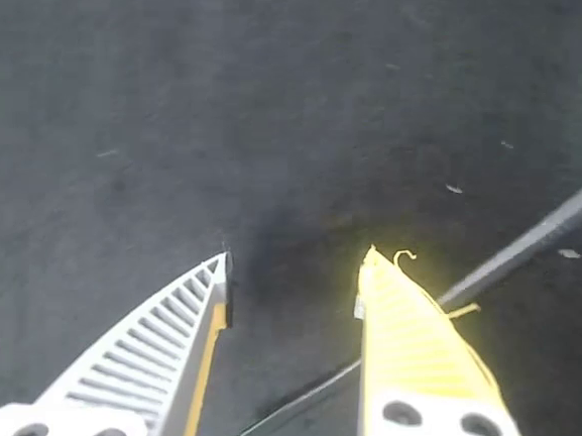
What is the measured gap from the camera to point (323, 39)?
0.394 feet

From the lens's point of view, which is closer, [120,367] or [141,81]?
[120,367]

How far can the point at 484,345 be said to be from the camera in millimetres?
137

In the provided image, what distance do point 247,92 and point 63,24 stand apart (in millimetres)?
52

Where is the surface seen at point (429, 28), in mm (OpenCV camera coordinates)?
(36, -49, 119)

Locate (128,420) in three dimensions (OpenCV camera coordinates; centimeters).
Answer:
(-2.4, 3.0, 7.0)

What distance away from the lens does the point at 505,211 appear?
0.423ft

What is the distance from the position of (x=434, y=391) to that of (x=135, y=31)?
110 millimetres

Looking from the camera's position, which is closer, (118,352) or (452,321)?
(118,352)

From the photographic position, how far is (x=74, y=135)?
0.125 meters

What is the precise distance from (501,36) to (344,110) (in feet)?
0.144

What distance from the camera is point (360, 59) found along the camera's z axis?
0.397 ft

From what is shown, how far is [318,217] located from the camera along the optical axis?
5.10 inches

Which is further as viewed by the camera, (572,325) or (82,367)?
(572,325)

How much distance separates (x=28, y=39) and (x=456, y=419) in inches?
5.26

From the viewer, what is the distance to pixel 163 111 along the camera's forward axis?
0.124 m

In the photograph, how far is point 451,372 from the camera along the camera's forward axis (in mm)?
87
